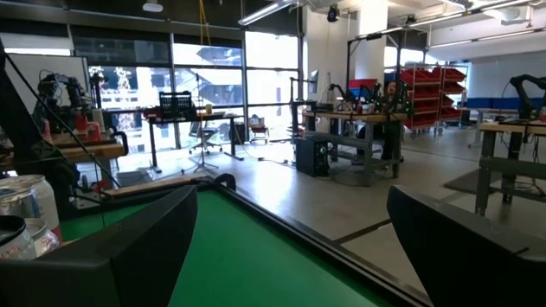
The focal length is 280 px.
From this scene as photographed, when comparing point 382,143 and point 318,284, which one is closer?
point 318,284

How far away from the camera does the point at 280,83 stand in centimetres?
516.7

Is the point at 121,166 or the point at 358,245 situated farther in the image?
the point at 121,166

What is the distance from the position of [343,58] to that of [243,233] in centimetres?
473.8

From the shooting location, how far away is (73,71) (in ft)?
7.619

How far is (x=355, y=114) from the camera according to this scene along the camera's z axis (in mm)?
3222

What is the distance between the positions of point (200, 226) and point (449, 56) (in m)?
6.099

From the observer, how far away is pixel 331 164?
12.198 ft

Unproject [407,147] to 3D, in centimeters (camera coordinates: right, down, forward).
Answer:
(232.2, -10.4, 481.1)

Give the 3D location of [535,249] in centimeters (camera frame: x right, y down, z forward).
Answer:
(5.7, 2.1, 6.0)

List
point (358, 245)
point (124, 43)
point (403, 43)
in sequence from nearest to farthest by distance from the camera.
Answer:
point (358, 245)
point (124, 43)
point (403, 43)

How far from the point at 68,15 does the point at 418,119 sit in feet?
17.225

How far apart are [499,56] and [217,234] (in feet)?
20.305

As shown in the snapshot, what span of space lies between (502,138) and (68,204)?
2853 millimetres

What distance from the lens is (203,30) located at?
15.078 feet

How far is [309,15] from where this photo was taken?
183.78 inches

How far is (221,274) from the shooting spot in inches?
16.18

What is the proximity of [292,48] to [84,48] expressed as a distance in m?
3.294

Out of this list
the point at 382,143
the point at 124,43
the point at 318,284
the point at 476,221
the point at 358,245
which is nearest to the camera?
the point at 476,221

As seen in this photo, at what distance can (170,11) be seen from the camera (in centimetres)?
434.0

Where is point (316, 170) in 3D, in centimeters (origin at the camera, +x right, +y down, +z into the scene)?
(53.7, 21.5, 349.1)

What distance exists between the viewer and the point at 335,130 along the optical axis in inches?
151.46

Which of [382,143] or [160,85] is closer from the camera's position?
[382,143]
